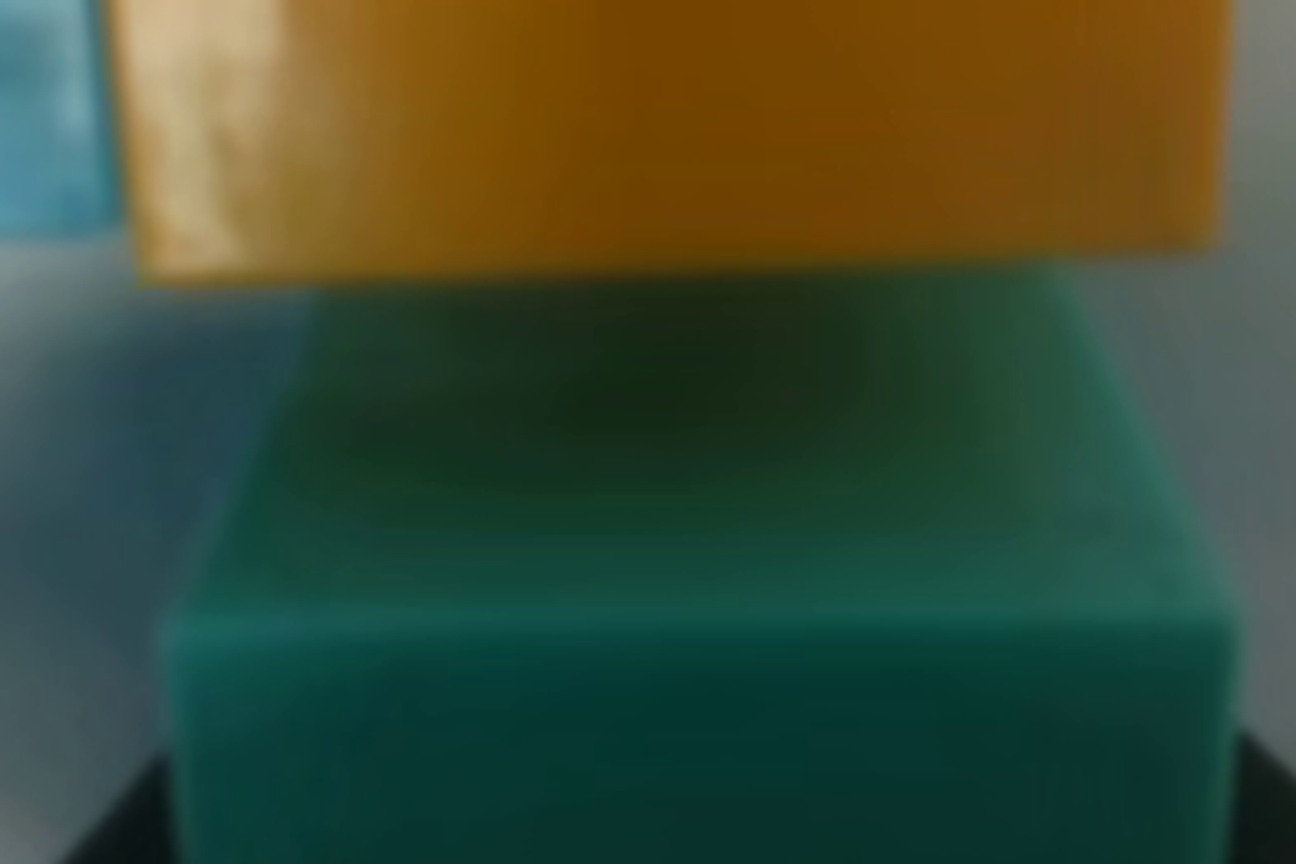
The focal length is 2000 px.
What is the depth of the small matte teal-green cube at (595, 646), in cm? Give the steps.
Physical size ~ 3.9 cm
Edges: (169, 646), (1234, 646)
Size in the image = 1234 - 169 = 1065 px
Depth = focal length * physical size / size in the image = 2000 * 3.9 / 1065 = 7.3 cm
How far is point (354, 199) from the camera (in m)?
0.07
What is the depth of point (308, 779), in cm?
7.4
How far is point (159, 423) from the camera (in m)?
0.11
